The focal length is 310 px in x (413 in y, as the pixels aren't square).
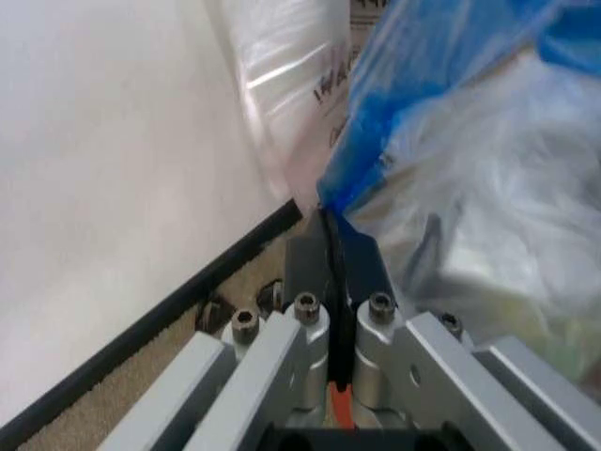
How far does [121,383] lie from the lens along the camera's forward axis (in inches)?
18.37

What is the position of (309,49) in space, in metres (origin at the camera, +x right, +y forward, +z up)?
(0.008, 0.258, 0.113)

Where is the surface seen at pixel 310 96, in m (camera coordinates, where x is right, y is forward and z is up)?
(0.009, 0.280, 0.090)

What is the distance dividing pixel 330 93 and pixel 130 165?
0.614 feet

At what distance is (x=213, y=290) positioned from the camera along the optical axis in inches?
20.07

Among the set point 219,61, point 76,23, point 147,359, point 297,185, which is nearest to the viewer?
point 76,23

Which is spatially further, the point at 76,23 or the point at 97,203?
the point at 97,203

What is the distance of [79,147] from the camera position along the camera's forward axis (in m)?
0.24

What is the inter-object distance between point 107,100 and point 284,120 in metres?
0.14

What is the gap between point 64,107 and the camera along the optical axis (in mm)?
217

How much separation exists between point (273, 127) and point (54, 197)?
18.7cm

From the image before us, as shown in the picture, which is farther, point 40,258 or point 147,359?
point 147,359

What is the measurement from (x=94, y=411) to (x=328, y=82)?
48.8cm

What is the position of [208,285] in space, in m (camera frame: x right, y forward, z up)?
(-0.150, 0.495, -0.069)

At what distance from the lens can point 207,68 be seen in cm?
25.8

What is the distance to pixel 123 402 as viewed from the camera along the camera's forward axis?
46.0 cm

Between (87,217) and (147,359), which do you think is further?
(147,359)

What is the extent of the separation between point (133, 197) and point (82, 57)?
0.11 meters

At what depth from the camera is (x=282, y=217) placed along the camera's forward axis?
0.53 m

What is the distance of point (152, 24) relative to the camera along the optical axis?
21.8 centimetres

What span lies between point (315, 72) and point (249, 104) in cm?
6.5

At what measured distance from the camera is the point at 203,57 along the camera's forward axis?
0.824 ft

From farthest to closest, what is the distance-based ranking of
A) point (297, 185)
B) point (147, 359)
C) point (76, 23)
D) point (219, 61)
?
point (147, 359), point (297, 185), point (219, 61), point (76, 23)
